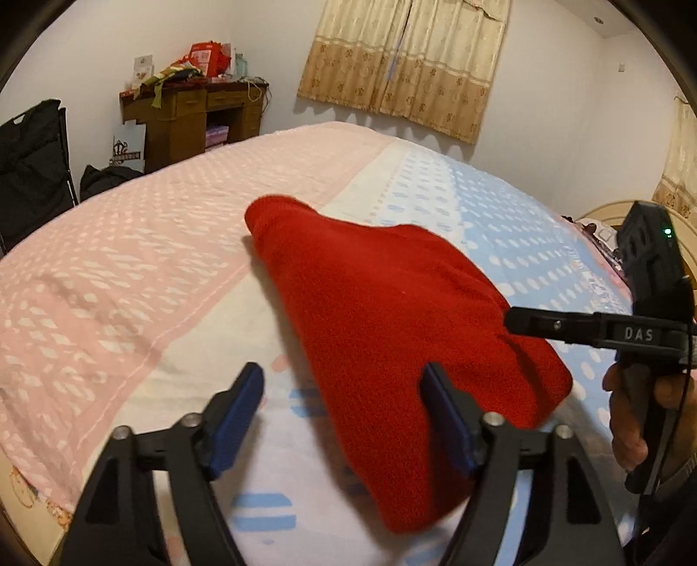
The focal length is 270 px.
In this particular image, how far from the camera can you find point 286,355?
161 mm

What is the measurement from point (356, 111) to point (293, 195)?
2.02m

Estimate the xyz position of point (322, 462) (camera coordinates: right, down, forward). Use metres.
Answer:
(-0.009, 0.083, 0.116)

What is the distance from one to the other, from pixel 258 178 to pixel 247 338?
1.004 ft

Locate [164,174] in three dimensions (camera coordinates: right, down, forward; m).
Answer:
(-0.296, -0.207, 0.340)

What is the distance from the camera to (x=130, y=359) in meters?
0.12

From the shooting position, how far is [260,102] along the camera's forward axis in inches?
68.63

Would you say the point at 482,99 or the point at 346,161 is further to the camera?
the point at 482,99

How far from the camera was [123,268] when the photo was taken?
0.17 metres

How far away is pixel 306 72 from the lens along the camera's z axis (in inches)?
62.41

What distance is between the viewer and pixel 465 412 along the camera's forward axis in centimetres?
7.3

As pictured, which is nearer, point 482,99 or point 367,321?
point 367,321

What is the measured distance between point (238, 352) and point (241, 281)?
0.219 feet

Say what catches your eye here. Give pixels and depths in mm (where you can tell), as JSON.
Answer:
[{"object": "wooden desk", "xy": [192, 118], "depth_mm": 1154}, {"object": "headboard", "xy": [619, 218]}, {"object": "red knitted garment", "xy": [392, 331], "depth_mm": 127}]

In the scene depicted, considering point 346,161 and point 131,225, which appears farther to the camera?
point 346,161

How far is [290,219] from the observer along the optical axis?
0.653ft

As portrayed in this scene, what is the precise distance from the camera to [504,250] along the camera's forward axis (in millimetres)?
413

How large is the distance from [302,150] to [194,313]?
531mm
